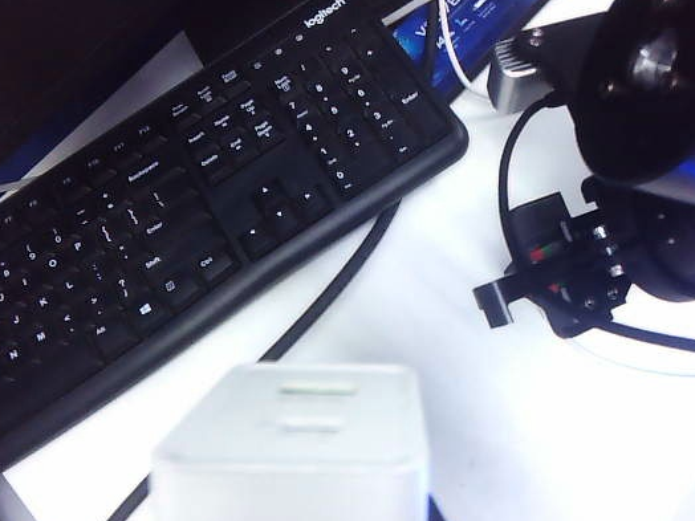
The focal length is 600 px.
Q: distance from camera to the spot at pixel (113, 451)?
(a) 14.2 in
(b) 39.8 in
(c) 23.7 in
(d) 8.5 in
A: (a)
Q: Given the spot at pixel (77, 273) and the spot at pixel (612, 423), return the one farther from the camera.
(a) the spot at pixel (612, 423)
(b) the spot at pixel (77, 273)
A: (b)
Q: In terms of distance from the camera, does the spot at pixel (564, 501) exceed the spot at pixel (234, 233)?
(a) No
(b) Yes
A: (a)
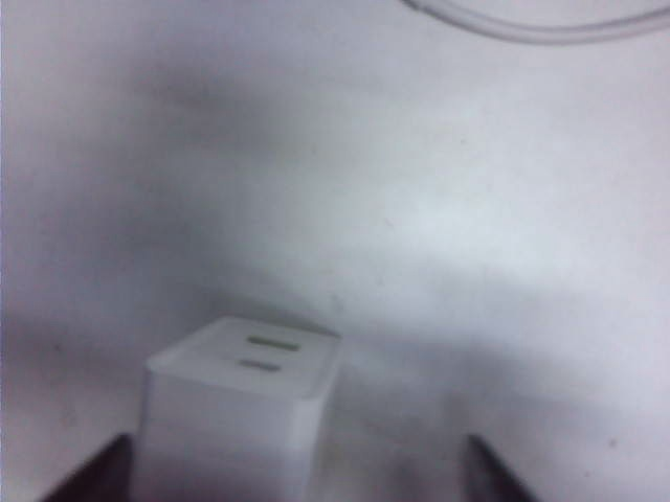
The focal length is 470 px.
Q: distance from camera to the spot at pixel (489, 350)?
(a) 4.8 in
(b) 9.0 in
A: (a)
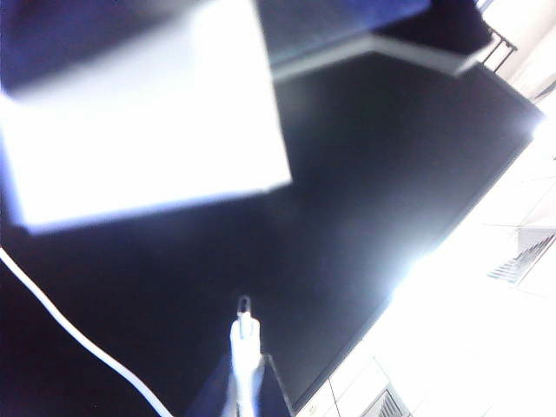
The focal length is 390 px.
Q: distance from camera to the spot at pixel (377, 230)?
(a) 3.0 in
(b) 1.4 in
(c) 13.5 in
(d) 6.4 in
A: (c)
